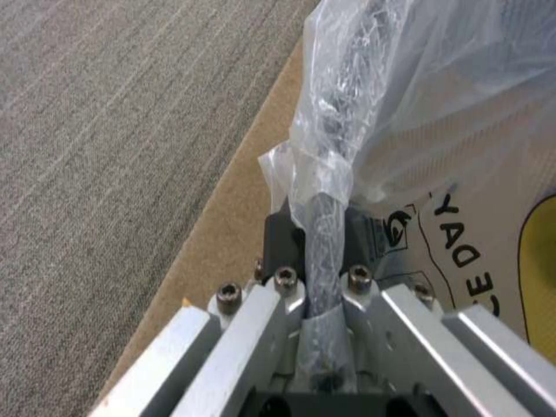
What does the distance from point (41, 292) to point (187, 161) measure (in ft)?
0.854

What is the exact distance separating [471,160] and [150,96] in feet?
1.821

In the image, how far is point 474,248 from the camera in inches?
8.63

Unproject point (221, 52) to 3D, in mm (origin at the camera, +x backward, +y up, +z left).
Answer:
(-624, 261, 127)

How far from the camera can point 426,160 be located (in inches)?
8.21

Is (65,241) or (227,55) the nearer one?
(65,241)

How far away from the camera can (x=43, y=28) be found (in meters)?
0.617

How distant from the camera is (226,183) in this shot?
49.2 centimetres

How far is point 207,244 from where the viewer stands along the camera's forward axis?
17.58 inches

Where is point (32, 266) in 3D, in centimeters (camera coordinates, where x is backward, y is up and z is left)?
(-42.2, -6.4, 37.3)

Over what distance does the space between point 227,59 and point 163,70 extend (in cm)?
13.7

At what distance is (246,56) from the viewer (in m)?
0.624

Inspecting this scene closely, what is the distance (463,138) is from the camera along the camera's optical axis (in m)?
0.195

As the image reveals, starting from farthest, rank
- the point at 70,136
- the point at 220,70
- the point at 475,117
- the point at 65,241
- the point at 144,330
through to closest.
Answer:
the point at 220,70 > the point at 70,136 > the point at 65,241 > the point at 144,330 > the point at 475,117

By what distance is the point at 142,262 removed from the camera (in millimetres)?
435

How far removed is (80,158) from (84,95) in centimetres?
11.9

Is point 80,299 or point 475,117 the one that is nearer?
point 475,117

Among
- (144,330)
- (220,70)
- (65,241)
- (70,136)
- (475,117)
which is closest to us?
(475,117)

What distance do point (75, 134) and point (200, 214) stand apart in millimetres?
273

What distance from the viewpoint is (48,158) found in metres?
0.495

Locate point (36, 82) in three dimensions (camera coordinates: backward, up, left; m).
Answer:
(-0.559, 0.191, 0.485)

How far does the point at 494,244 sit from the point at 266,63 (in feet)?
1.699
